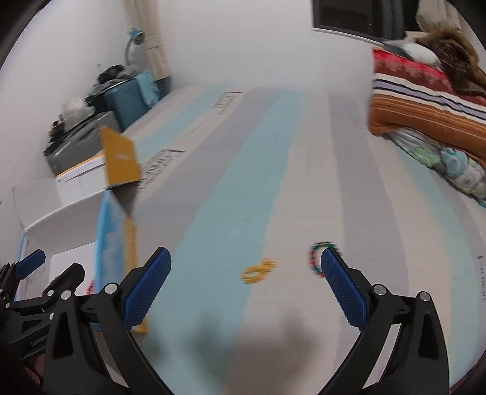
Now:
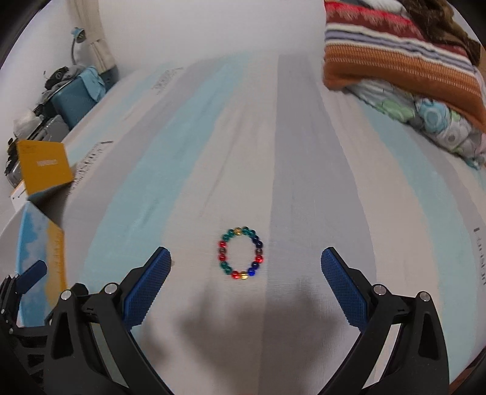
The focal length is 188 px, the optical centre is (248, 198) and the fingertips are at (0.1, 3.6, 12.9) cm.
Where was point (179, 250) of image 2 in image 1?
[278, 255]
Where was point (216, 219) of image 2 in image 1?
[305, 234]
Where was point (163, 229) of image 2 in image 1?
[263, 238]
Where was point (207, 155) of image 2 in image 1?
[288, 181]
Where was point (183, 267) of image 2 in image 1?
[283, 268]
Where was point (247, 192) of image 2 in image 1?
[325, 216]
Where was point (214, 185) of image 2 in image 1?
[300, 208]
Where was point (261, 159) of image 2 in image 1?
[331, 191]
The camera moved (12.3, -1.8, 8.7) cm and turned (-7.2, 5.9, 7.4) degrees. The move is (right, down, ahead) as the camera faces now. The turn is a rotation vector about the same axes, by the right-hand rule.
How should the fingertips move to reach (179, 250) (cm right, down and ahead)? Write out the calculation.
In image 1: (278, 255)
Lens distortion: too large to triangulate
Estimated depth ~ 23.3 cm
Right of the camera ~ -9.3 cm
Down from the camera ~ 7.0 cm
From the fingertips = (right, down, depth) - fingertips = (-9.3, 7.0, 23.3) - (0.1, 3.6, 12.9) = (-9.4, 3.4, 10.4) cm
Between the fingers? no
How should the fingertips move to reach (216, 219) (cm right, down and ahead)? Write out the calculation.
In image 1: (305, 234)
Lens distortion: too large to triangulate
Estimated depth ~ 26.1 cm
Right of the camera = (x - centre x) * depth / focal length = (216 - 248) * 26.1 / 188 = -4.4 cm
Down from the camera = (y - centre y) * depth / focal length = (219 - 198) * 26.1 / 188 = 2.9 cm
From the fingertips = (right, down, depth) - fingertips = (-4.4, 2.9, 26.1) - (0.1, 3.6, 12.9) = (-4.5, -0.7, 13.2) cm
Between the fingers? no
